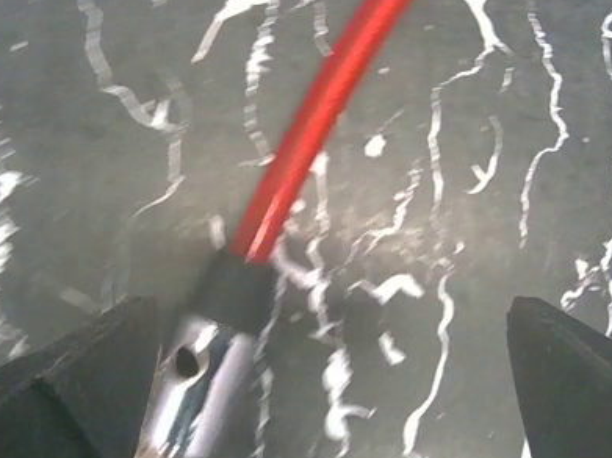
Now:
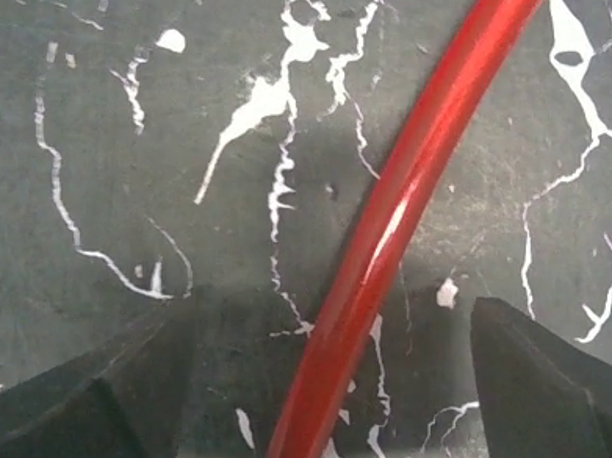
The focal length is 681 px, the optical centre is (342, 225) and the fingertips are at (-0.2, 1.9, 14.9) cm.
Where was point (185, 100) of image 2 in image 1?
out of view
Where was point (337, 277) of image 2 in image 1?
[296, 119]
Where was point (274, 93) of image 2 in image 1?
out of view
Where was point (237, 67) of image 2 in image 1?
out of view
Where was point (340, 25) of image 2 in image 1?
out of view
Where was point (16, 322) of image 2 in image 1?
[50, 135]
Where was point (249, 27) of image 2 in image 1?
out of view
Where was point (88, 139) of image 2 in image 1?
[119, 6]
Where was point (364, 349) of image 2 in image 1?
[311, 180]
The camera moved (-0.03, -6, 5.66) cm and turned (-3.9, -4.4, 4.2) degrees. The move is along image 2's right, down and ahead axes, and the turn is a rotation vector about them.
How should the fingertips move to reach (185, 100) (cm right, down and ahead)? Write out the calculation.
In image 1: out of view, so can't triangulate
Depth ≈ 16.3 cm
Right of the camera = (x − centre x) × depth / focal length = (185 − 342) × 16.3 / 681 = -3.8 cm
Down from the camera = (y − centre y) × depth / focal length = (100 − 225) × 16.3 / 681 = -3.0 cm
Offset = (right, down, depth) − fingertips = (-3.8, -3.0, 16.3) − (-0.2, 1.9, 14.9) = (-3.6, -4.9, 1.4) cm
Is that point where the fingertips would close? no
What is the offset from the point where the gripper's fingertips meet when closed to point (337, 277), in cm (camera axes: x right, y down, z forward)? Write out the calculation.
In image 1: (296, 119)
Lens distortion: small
Corrected for the turn = (296, 119) rotated by (3.9, 4.4, -4.2) degrees = (339, 73)
Parallax in y = 73 − 277 = -204 px
Pixels from centre = 73 − 225 = -152 px
Depth = (focal length × move down − pixels from centre × move ahead) / parallax = (681 × (-6) − (-152) × 5.66) / (-204) = (-4086 − (-860.32)) / (-204) = -3225.68 / (-204) = 15.8 cm
Right of the camera = (x − centre x) × depth / focal length = (337 − 342) × 15.8 / 681 = -0.1 cm
Down from the camera = (y − centre y) × depth / focal length = (277 − 225) × 15.8 / 681 = 1.2 cm
Offset = (right, down, depth) − fingertips = (-0.1, 1.2, 15.8) − (-0.2, 1.9, 14.9) = (0.1, -0.7, 0.9) cm
Is that point where the fingertips would close? maybe
